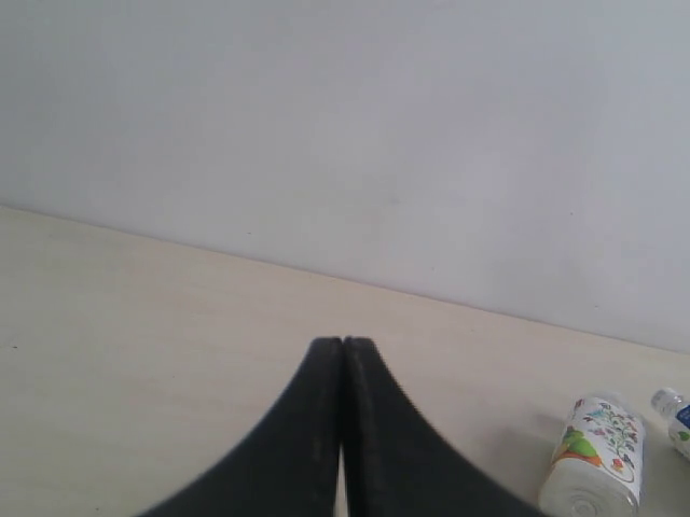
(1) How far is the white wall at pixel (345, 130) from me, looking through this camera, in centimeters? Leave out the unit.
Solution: 62.0
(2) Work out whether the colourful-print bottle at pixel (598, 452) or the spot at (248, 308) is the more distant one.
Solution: spot at (248, 308)
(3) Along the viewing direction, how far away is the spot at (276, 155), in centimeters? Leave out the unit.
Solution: 63.0
